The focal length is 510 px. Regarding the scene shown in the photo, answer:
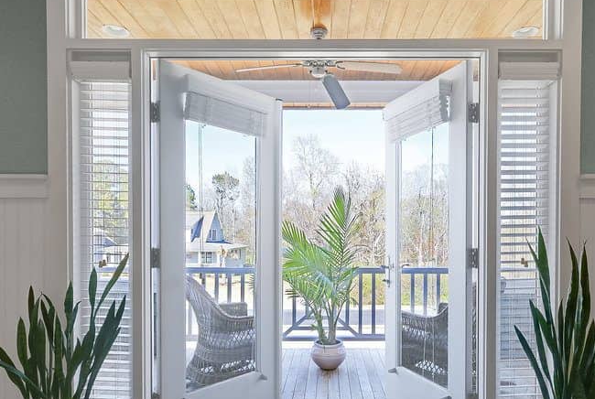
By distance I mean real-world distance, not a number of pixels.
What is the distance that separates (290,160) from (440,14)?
3424 mm

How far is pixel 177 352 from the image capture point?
8.98 ft

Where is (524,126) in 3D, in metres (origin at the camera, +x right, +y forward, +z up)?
(1.13, 2.49, 0.36)

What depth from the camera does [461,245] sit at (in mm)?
2681

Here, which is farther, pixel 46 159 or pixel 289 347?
pixel 289 347

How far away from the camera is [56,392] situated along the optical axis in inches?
82.9

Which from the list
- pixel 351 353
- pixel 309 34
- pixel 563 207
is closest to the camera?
pixel 563 207

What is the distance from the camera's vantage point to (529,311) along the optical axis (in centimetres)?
246

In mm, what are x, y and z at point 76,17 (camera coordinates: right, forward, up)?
(-1093, 2628, 896)

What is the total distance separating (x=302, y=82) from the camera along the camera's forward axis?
4.95 metres

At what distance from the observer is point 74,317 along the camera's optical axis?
224 centimetres

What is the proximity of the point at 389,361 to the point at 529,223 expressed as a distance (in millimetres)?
1524

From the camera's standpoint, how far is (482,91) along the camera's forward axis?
2.53 meters

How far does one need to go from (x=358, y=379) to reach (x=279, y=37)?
2.68 metres

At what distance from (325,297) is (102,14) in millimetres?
2793

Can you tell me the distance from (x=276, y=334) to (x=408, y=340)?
87cm

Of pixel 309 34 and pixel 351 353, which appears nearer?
pixel 309 34

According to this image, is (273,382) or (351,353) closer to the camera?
(273,382)

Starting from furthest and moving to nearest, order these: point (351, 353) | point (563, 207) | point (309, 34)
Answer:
point (351, 353) > point (309, 34) > point (563, 207)

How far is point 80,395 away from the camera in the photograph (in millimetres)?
2152

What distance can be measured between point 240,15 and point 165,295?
5.02ft

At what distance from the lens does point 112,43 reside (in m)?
2.57

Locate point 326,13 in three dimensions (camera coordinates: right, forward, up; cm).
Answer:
(16, 279, 100)
